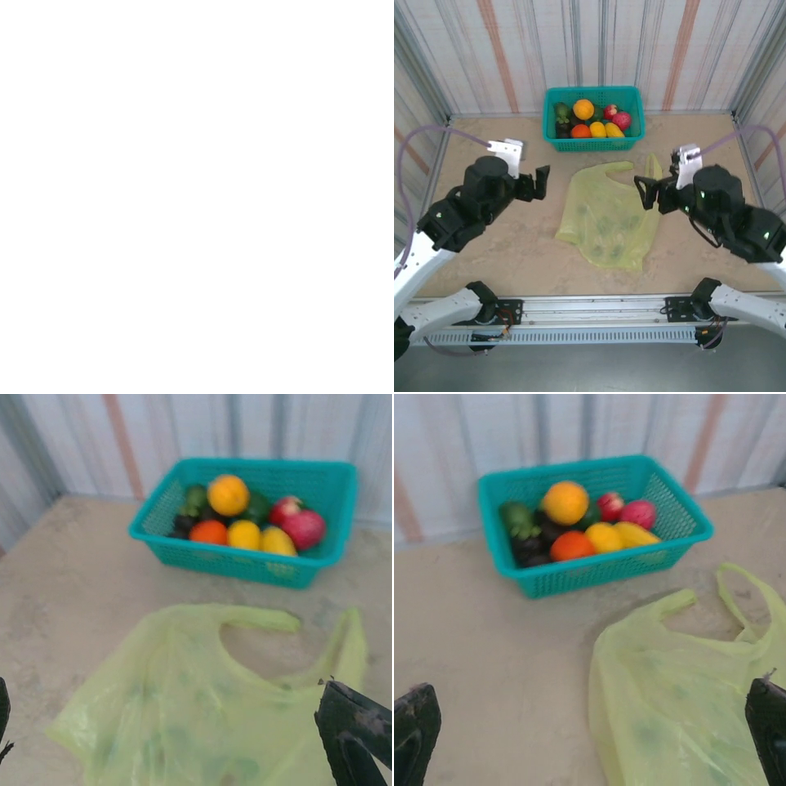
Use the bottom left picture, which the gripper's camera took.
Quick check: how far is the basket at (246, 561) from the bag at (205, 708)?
0.239 m
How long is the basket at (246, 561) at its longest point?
0.350 m
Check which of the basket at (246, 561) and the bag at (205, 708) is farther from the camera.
the basket
